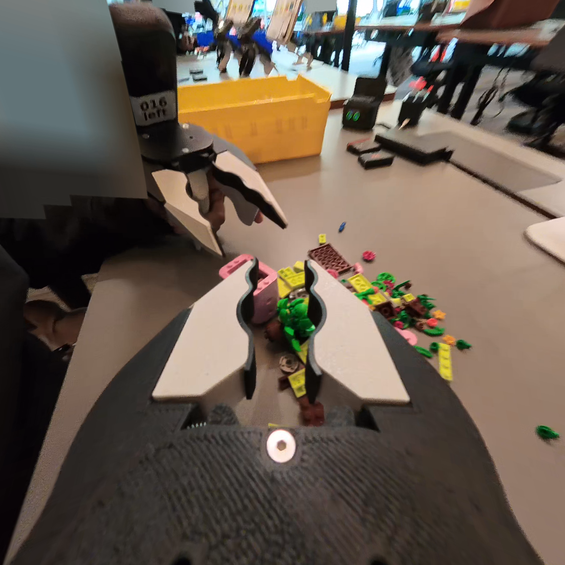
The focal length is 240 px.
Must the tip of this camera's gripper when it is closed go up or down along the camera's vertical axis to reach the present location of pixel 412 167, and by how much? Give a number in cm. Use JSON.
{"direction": "up", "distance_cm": 19.7}

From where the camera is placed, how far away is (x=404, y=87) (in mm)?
3259

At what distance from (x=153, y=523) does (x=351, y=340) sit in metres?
0.064

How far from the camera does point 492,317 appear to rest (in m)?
0.226

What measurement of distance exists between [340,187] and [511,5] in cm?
213.7

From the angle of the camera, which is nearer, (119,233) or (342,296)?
(342,296)

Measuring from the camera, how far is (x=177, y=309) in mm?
252

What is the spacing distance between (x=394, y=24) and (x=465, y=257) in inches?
106.89

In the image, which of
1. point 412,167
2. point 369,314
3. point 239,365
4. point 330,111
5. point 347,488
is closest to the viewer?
point 347,488

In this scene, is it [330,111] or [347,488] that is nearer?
[347,488]

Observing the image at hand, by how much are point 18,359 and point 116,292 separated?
0.313ft

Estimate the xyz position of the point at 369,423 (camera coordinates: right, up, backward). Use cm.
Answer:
(2.3, -3.7, -6.2)

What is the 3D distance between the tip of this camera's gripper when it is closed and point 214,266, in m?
0.163

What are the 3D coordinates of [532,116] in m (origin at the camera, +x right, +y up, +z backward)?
(2.320, 1.534, -2.197)

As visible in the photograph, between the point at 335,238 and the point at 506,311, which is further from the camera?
the point at 335,238

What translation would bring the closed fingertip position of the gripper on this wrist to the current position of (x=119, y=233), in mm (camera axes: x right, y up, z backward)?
(-205, 47, -145)

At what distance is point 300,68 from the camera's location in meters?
1.074

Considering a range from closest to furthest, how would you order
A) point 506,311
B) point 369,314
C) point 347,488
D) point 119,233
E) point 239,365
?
point 347,488 < point 239,365 < point 369,314 < point 506,311 < point 119,233

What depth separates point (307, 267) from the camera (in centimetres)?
12.7

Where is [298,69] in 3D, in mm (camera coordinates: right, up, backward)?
(70, 951, -1060)

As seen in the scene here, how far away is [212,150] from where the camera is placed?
0.238m

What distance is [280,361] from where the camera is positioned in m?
0.204

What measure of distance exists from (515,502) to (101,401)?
229mm

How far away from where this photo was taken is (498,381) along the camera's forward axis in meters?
0.189

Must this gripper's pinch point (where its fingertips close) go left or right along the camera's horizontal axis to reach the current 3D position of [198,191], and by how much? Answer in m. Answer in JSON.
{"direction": "left", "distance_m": 0.087}

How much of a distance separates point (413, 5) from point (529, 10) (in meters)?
4.180

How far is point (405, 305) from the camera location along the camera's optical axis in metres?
0.233
